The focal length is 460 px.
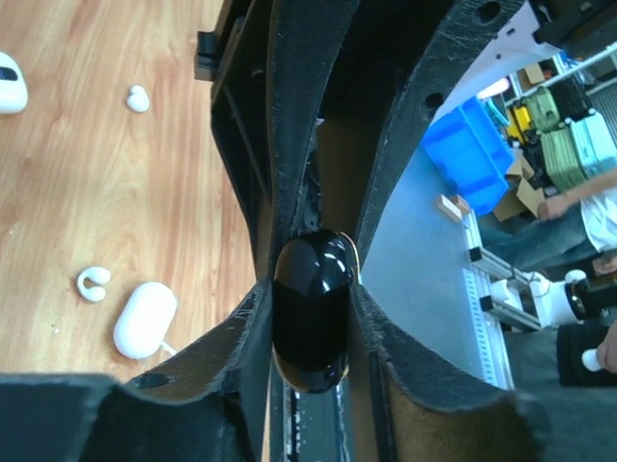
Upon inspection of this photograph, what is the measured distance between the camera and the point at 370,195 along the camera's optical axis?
6.43 inches

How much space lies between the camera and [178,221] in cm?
46.5

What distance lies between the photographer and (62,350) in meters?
0.34

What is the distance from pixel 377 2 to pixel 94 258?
0.33 metres

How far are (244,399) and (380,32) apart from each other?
12.4 centimetres

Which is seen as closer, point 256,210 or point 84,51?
point 256,210

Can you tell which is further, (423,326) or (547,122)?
(547,122)

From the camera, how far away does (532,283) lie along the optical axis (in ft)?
3.60

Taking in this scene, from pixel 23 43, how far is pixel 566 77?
4.46 metres

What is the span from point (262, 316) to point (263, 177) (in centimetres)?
6.7

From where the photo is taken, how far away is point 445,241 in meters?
0.90

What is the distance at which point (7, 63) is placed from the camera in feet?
1.22

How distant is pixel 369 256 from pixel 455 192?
0.42 m

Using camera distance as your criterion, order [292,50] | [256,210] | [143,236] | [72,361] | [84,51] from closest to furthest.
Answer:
1. [292,50]
2. [256,210]
3. [72,361]
4. [143,236]
5. [84,51]

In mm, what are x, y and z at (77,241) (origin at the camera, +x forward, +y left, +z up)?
(385, 192, -8)

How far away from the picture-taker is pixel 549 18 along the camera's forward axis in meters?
0.40

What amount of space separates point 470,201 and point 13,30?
87.4 centimetres

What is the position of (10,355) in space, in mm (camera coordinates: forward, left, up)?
(320, 208, -86)

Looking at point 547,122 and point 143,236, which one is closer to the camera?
point 143,236

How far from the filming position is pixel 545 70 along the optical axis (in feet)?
13.20

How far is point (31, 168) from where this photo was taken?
379 mm

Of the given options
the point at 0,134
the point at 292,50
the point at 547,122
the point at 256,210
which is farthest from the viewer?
the point at 547,122

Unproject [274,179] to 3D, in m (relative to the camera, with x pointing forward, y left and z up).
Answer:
(0.150, 0.011, 0.017)
